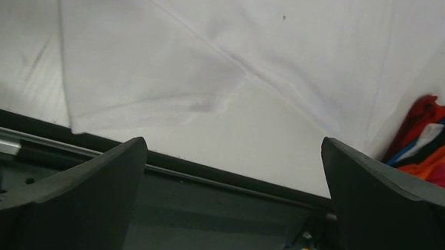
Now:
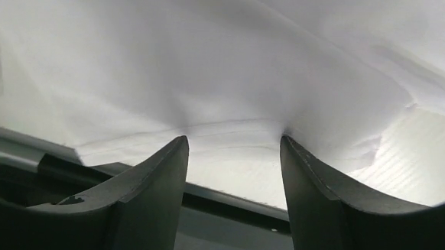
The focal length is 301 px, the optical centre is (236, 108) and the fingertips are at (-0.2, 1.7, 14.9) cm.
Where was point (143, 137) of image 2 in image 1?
[121, 107]
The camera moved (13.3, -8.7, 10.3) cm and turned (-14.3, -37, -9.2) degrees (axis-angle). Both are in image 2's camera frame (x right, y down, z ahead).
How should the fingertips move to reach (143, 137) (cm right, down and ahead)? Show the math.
In image 1: (121, 107)
Lens distortion: small
Corrected for the turn = (121, 107) rotated by (14.3, 37, 9.2) degrees = (331, 26)
Parallax in x = 331 - 143 = 188 px
Pixels from centre = 331 - 236 = 95 px
Depth = (focal length × move right - pixels from centre × move ahead) / parallax = (301 × 13.3 - 95 × 10.3) / 188 = (4003.3 - 978.5) / 188 = 3024.8 / 188 = 16.1 cm
Right of the camera = (x - centre x) × depth / focal length = (143 - 236) × 16.1 / 301 = -5.0 cm
Down from the camera = (y - centre y) × depth / focal length = (137 - 108) × 16.1 / 301 = 1.6 cm
From the fingertips = (right, down, depth) - fingertips = (-5.0, 1.6, 16.1) - (-0.2, 1.7, 14.9) = (-4.8, -0.1, 1.2) cm
Would the fingertips close on that exact spot? maybe
